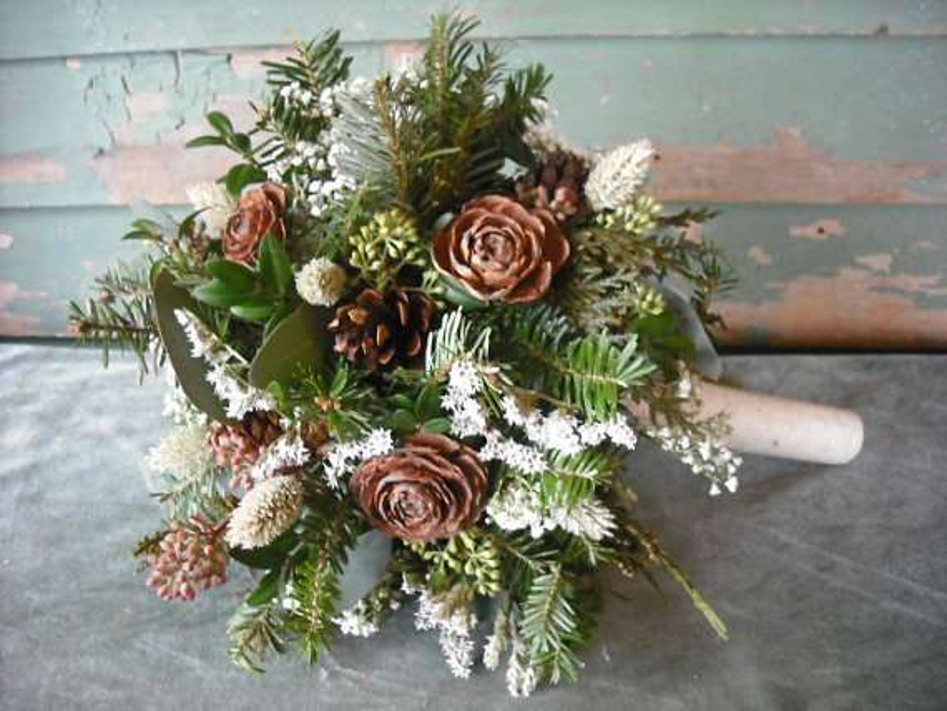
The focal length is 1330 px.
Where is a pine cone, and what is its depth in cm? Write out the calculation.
Location: (382, 328)
Opposite edges: (336, 339), (432, 316)
Apparent size = √((432 - 336)² + (339 - 316)²) = 99 px
Actual size ≈ 3.7 cm
Depth = focal length × actual size / apparent size = 1330 × 3.7 / 99 = 49.7 cm
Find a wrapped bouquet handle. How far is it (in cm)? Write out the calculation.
Location: (780, 424)
Opposite edges: (628, 402), (861, 442)
Apparent size = √((861 - 628)² + (442 - 402)²) = 236 px
Actual size ≈ 11.5 cm
Depth = focal length × actual size / apparent size = 1330 × 11.5 / 236 = 64.8 cm
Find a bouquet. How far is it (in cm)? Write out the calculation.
Location: (416, 364)
Opposite edges: (436, 20), (456, 673)
Apparent size = √((456 - 436)² + (673 - 20)²) = 653 px
Actual size ≈ 24.7 cm
Depth = focal length × actual size / apparent size = 1330 × 24.7 / 653 = 50.3 cm
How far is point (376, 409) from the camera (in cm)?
50.1
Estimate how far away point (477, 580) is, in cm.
53.3
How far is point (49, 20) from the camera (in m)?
0.710
